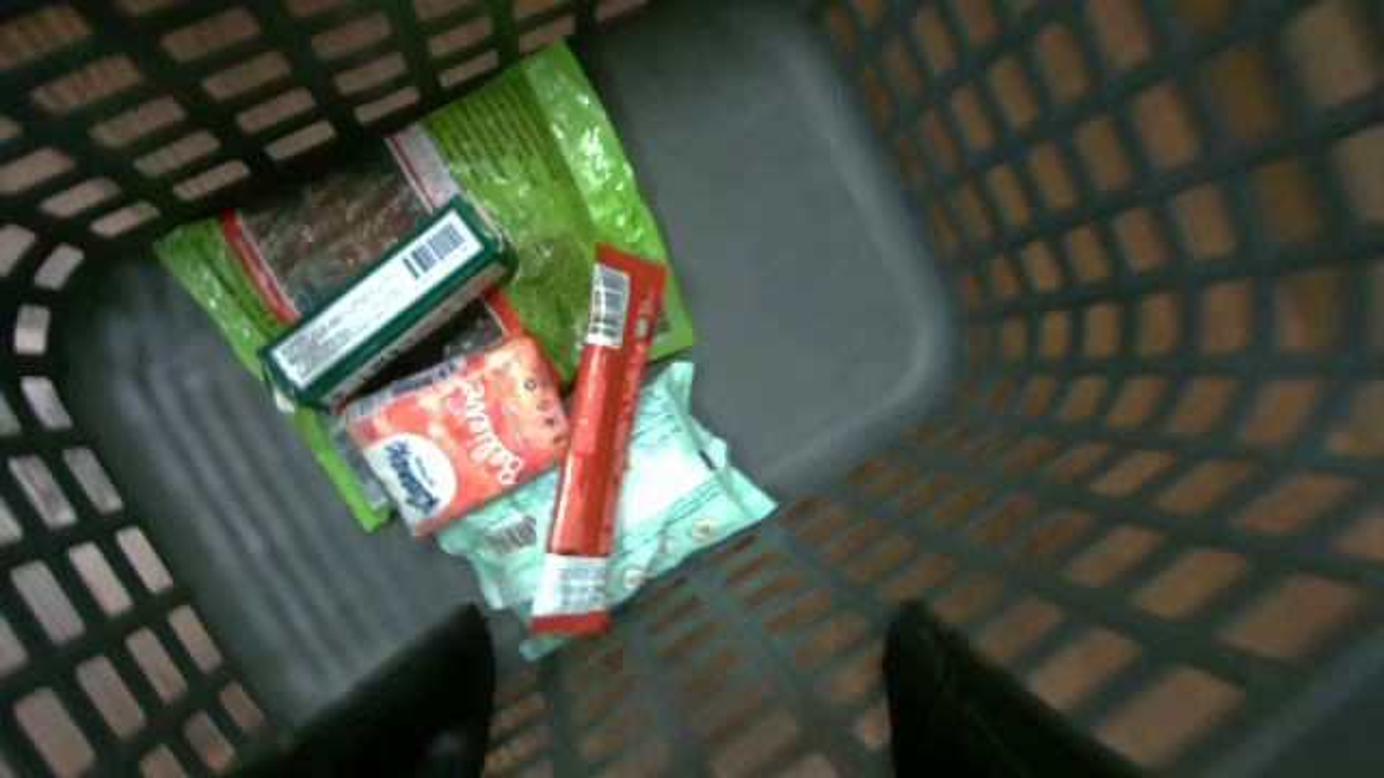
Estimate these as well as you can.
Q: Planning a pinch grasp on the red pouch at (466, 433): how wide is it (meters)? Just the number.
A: 0.072
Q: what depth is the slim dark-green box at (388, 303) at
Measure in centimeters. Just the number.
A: 25.0
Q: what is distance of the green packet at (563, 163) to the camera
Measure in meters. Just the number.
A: 0.297
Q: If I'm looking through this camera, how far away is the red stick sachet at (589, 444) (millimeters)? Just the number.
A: 275
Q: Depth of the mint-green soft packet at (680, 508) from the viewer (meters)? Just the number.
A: 0.294
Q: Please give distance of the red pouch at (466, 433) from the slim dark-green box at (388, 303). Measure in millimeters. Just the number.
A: 54
